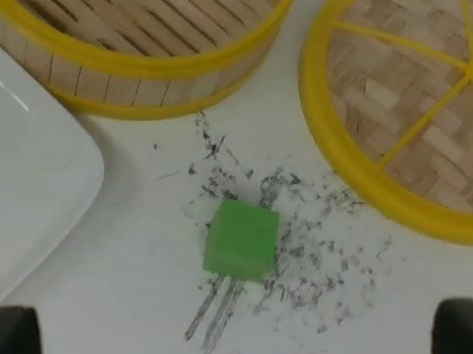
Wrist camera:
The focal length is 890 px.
<question>Looking at this photo, what's the depth of the green cube? Roughly is fine. Write numbers in words.</question>
<answer>forty-eight centimetres</answer>
<question>Does the green cube fit in 2 centimetres of space side to side?</question>
<answer>no</answer>
